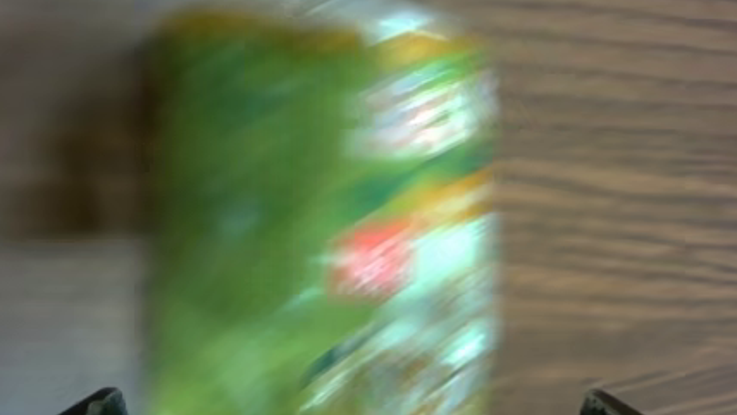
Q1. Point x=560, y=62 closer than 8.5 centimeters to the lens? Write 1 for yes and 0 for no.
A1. 0

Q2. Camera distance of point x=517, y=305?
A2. 17.7 centimeters

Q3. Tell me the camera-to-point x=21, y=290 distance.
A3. 12.2 centimeters

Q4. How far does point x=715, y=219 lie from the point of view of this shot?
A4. 20.5 centimeters

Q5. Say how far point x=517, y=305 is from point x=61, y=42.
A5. 14.4 centimeters

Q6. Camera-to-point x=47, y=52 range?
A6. 11.5 centimeters

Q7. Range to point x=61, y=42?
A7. 11.6 centimeters

